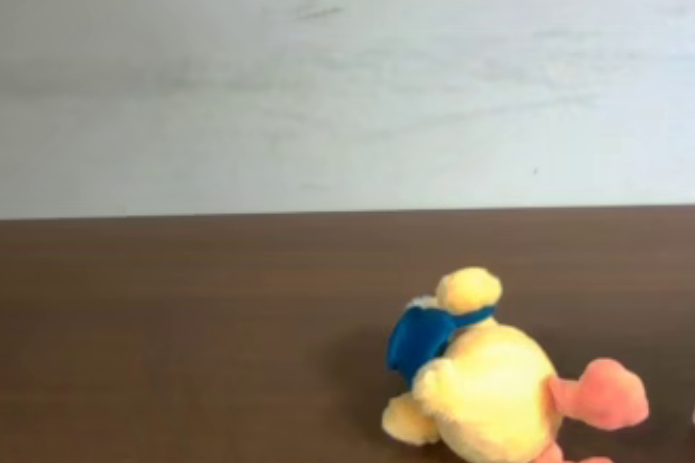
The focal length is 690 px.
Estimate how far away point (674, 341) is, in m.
0.42
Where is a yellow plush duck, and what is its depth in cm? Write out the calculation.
Location: (489, 400)
Edge pixels: (395, 334), (608, 428)
Apparent size = sqrt((608 - 395)**2 + (428 - 334)**2) = 233 px
True size ~ 10.7 cm
Distance = focal length * true size / apparent size = 690 * 10.7 / 233 = 31.7 cm
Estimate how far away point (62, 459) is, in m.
0.36
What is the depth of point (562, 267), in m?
0.51
